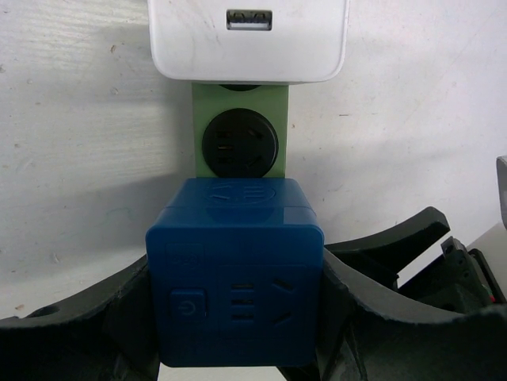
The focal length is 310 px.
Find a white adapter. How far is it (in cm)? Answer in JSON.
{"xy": [223, 41], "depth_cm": 10.4}
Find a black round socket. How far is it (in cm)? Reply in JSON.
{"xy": [240, 140], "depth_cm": 14.3}
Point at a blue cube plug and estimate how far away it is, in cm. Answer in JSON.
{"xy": [234, 246], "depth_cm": 9.8}
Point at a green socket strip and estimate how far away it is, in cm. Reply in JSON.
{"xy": [211, 99], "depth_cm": 14.1}
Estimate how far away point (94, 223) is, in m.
0.16
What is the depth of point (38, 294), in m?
0.15
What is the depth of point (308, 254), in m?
0.10
